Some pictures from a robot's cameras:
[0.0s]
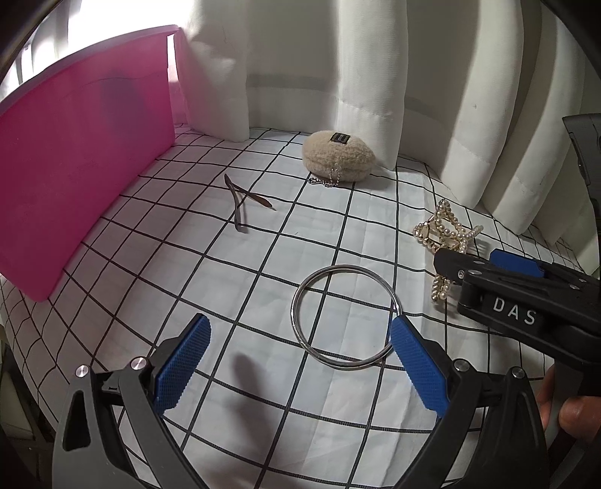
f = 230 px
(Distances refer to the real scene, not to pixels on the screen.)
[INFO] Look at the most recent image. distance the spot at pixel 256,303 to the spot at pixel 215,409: 0.07 m
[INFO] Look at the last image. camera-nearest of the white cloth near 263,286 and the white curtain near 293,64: the white cloth
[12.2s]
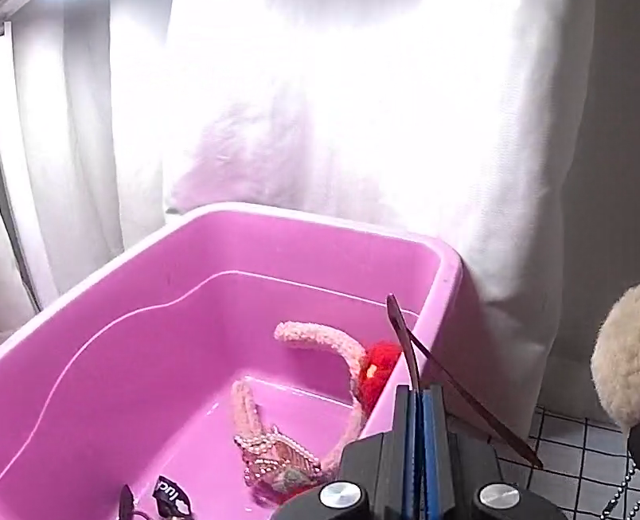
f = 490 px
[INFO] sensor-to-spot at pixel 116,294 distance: 0.36 m
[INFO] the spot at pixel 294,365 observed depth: 0.48 m
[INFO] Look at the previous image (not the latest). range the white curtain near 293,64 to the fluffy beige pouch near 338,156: 0.17 m
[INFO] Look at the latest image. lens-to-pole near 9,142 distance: 0.41 m
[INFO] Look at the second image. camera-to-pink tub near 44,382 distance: 0.30 m
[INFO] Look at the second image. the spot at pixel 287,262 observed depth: 0.44 m
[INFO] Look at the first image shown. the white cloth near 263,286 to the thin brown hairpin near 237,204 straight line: 0.09 m
